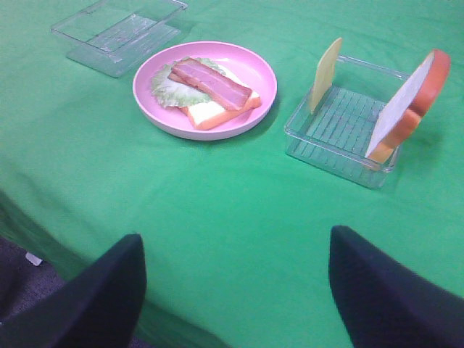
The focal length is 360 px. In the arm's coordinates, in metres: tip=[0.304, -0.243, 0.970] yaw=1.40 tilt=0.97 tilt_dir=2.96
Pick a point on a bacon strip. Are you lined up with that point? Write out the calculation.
Bacon strip: at (225, 90)
Going straight down, the gripper lands: below the image
Gap right in the image ≈ 0.002 m
Gap up in the image ≈ 0.322 m
Image right, in the arm's axes = (cos(yaw), sin(yaw)) = (cos(1.40), sin(1.40)) = (0.170, 0.985)
Image up, in the arm's axes = (-sin(yaw), cos(yaw)) = (-0.985, 0.170)
Move = gap right × image right + gap up × image up = 0.002 × (0.170, 0.985) + 0.322 × (-0.985, 0.170) = (-0.317, 0.057) m
Goal = tip + move = (0.304, -0.243) + (-0.317, 0.057) = (-0.013, -0.186) m
Length of the move = √((-0.317)² + 0.057²) = 0.322 m
Lined up (within 0.02 m)? 0.322 ≥ 0.02, so no
